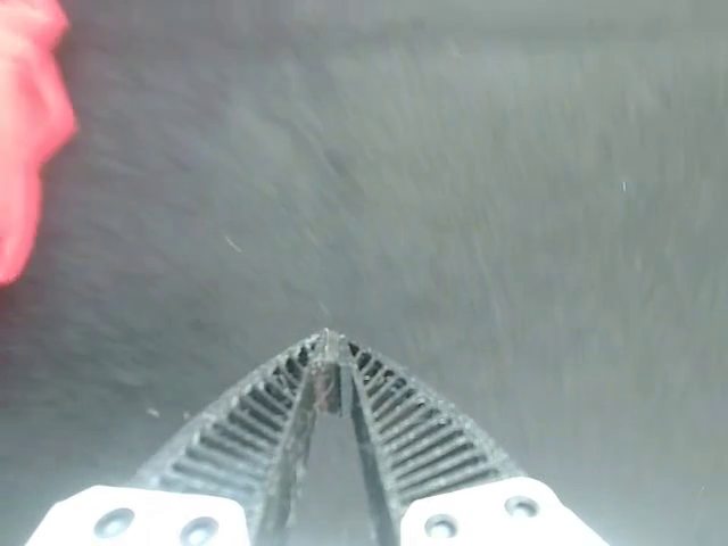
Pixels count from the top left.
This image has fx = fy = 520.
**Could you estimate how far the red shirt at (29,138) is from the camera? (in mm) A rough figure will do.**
Roughly 165 millimetres.

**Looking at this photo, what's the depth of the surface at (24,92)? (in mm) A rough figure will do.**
Roughly 167 millimetres.

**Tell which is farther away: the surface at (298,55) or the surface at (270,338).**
The surface at (298,55).

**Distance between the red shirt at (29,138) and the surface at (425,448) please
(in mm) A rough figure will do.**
Roughly 156 millimetres.

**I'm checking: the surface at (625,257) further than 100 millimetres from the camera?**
Yes.

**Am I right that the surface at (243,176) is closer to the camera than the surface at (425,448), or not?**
No.

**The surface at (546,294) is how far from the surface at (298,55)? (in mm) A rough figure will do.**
Roughly 135 millimetres.

